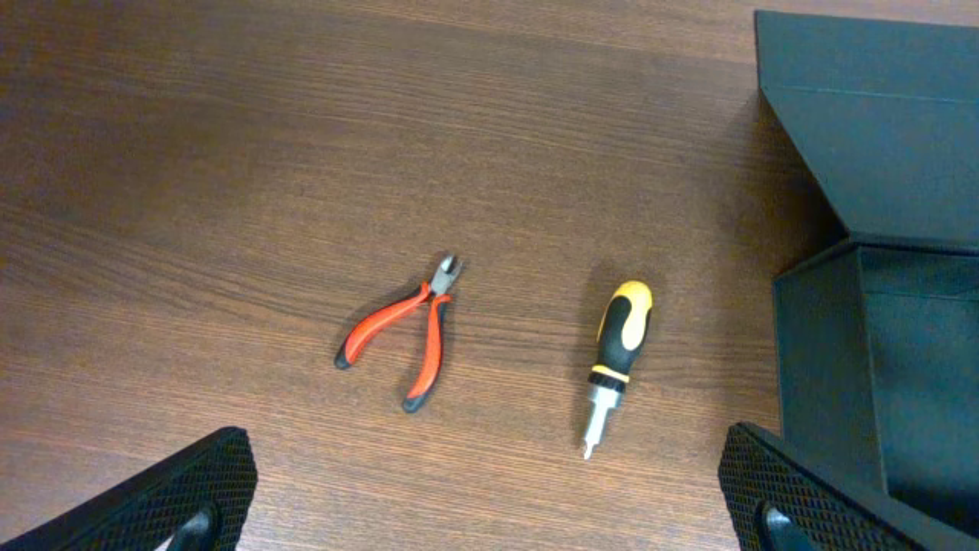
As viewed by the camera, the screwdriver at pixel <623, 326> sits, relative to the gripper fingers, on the right.
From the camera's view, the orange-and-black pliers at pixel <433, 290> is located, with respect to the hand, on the left.
